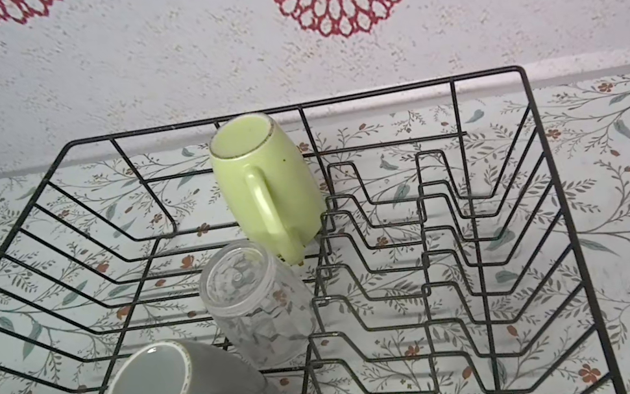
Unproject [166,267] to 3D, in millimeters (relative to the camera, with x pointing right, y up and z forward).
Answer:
(-156, -74, 518)

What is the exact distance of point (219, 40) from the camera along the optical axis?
0.577 metres

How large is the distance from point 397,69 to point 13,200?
549mm

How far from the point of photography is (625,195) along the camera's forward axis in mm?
368

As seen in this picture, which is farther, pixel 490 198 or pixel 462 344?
pixel 490 198

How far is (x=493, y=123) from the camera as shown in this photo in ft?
1.582

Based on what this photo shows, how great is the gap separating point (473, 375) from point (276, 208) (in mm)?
205

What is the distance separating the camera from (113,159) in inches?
26.70

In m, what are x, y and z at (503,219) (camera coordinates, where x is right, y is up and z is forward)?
(0.186, -0.020, 0.400)

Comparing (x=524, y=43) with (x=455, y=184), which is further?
(x=524, y=43)

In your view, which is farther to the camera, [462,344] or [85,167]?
[85,167]

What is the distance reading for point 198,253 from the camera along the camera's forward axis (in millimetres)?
514

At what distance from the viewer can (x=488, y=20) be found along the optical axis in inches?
19.71

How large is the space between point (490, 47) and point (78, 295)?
1.753 feet

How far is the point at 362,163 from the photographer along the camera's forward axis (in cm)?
51.4

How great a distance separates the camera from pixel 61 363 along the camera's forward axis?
485mm

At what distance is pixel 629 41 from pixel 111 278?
66.3cm

